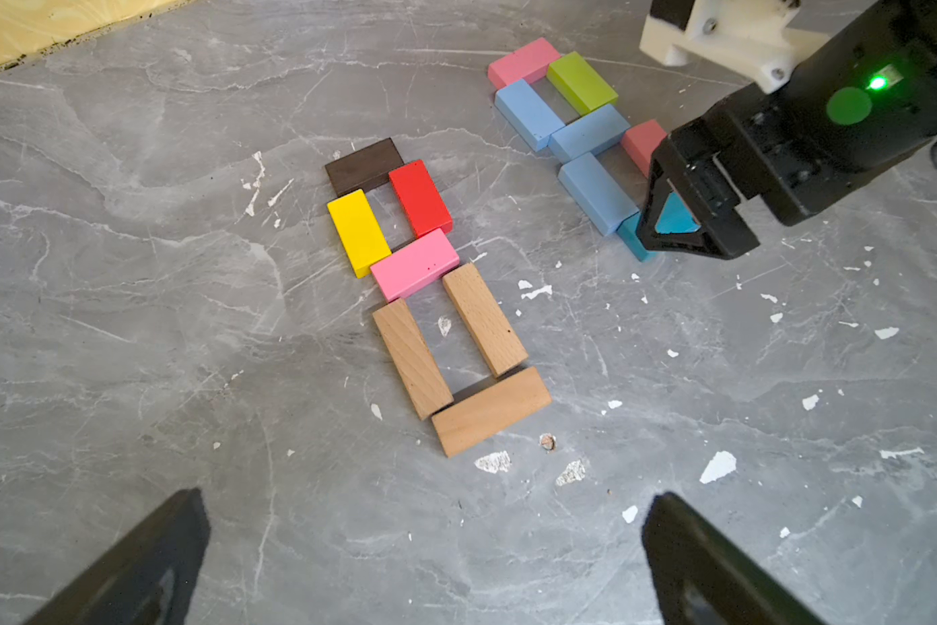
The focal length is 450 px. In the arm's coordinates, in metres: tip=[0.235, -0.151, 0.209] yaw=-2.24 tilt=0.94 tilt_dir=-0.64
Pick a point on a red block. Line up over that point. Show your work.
Red block: pixel (415, 187)
Where the gripper would land: (428, 508)
Error right in the picture: about -0.008 m
Error up in the picture: about 0.208 m
Picture right, in the arm's axes = (cos(yaw), sin(yaw)) = (cos(-2.24), sin(-2.24)) = (-0.620, -0.784)
Picture up, in the arm's axes = (-sin(yaw), cos(yaw)) = (0.784, -0.620)
Move = error right * picture right + error up * picture up = -0.008 * (-0.620, -0.784) + 0.208 * (0.784, -0.620) = (0.168, -0.123) m
Target = tip + move = (0.235, -0.151) + (0.168, -0.123) = (0.403, -0.274) m
Distance to move = sqrt(0.168^2 + (-0.123)^2) = 0.208 m
Lined up before moving (within 0.02 m)? 0.208 >= 0.02, so no
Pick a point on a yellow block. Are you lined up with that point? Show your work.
Yellow block: pixel (353, 213)
Where the gripper would land: (428, 508)
Error right in the picture: about -0.056 m
Error up in the picture: about 0.188 m
Picture right, in the arm's axes = (cos(yaw), sin(yaw)) = (cos(-2.24), sin(-2.24)) = (-0.620, -0.784)
Picture up, in the arm's axes = (-sin(yaw), cos(yaw)) = (0.784, -0.620)
Move = error right * picture right + error up * picture up = -0.056 * (-0.620, -0.784) + 0.188 * (0.784, -0.620) = (0.182, -0.073) m
Target = tip + move = (0.235, -0.151) + (0.182, -0.073) = (0.417, -0.224) m
Distance to move = sqrt(0.182^2 + (-0.073)^2) = 0.196 m
Lined up (within 0.02 m)? 0.196 >= 0.02, so no
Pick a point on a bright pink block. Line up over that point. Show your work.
Bright pink block: pixel (635, 137)
Where the gripper would land: (428, 508)
Error right in the picture: about 0.168 m
Error up in the picture: about 0.246 m
Picture right, in the arm's axes = (cos(yaw), sin(yaw)) = (cos(-2.24), sin(-2.24)) = (-0.620, -0.784)
Picture up, in the arm's axes = (-sin(yaw), cos(yaw)) = (0.784, -0.620)
Move = error right * picture right + error up * picture up = 0.168 * (-0.620, -0.784) + 0.246 * (0.784, -0.620) = (0.089, -0.284) m
Target = tip + move = (0.235, -0.151) + (0.089, -0.284) = (0.324, -0.435) m
Distance to move = sqrt(0.089^2 + (-0.284)^2) = 0.298 m
Lined up before moving (within 0.02 m)? 0.298 >= 0.02, so no
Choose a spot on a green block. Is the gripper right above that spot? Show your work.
Green block: pixel (572, 75)
Where the gripper would land: (428, 508)
Error right in the picture: about 0.126 m
Error up in the picture: about 0.306 m
Picture right, in the arm's axes = (cos(yaw), sin(yaw)) = (cos(-2.24), sin(-2.24)) = (-0.620, -0.784)
Picture up, in the arm's axes = (-sin(yaw), cos(yaw)) = (0.784, -0.620)
Move = error right * picture right + error up * picture up = 0.126 * (-0.620, -0.784) + 0.306 * (0.784, -0.620) = (0.162, -0.289) m
Target = tip + move = (0.235, -0.151) + (0.162, -0.289) = (0.397, -0.440) m
Distance to move = sqrt(0.162^2 + (-0.289)^2) = 0.331 m
Lined up (within 0.02 m)? 0.331 >= 0.02, so no
